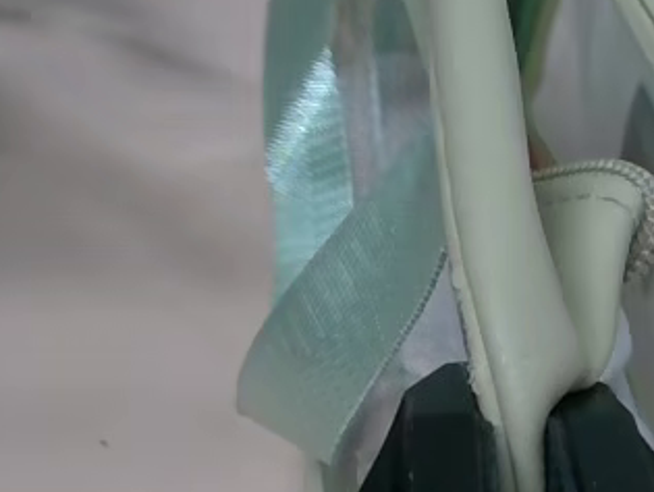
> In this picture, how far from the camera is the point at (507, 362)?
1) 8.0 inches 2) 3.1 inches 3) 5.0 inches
2)
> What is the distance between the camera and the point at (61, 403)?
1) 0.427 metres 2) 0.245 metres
2)
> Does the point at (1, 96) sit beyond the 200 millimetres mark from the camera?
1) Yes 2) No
1)
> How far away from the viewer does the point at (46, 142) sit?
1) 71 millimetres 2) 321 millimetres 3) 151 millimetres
2)
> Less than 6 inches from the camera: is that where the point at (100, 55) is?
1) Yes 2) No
2)
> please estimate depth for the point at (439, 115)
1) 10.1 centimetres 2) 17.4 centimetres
1)
